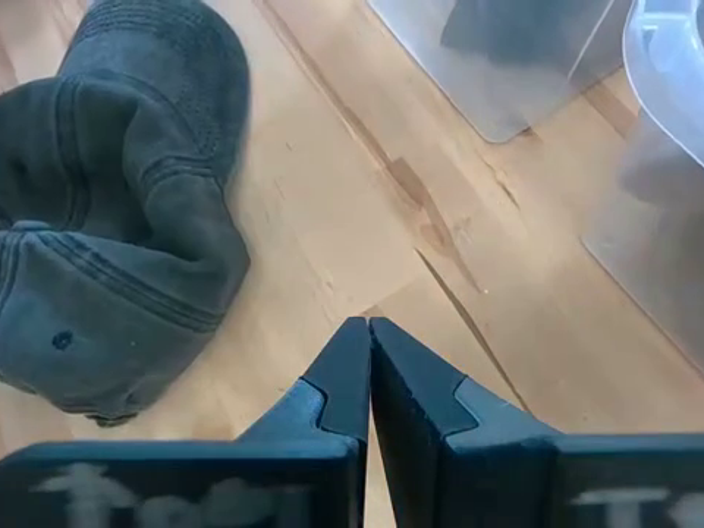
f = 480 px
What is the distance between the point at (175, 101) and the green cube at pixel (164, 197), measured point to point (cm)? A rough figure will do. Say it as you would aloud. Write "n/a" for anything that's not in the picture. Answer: n/a
